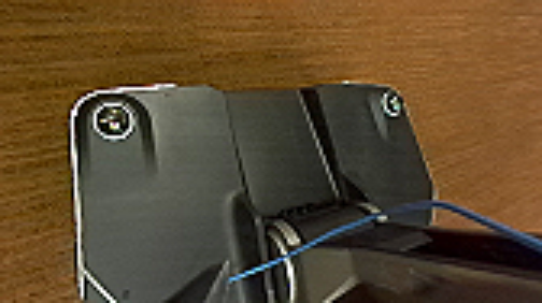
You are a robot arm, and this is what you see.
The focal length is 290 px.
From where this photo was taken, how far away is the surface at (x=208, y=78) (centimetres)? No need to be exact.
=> 59 centimetres.
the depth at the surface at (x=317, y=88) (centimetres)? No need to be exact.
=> 59 centimetres.
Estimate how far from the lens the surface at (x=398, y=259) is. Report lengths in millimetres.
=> 251 millimetres.
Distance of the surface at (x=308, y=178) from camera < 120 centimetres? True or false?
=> True.
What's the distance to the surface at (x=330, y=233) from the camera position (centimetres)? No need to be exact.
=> 35 centimetres.
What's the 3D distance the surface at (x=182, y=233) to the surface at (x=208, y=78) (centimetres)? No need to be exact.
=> 32 centimetres.
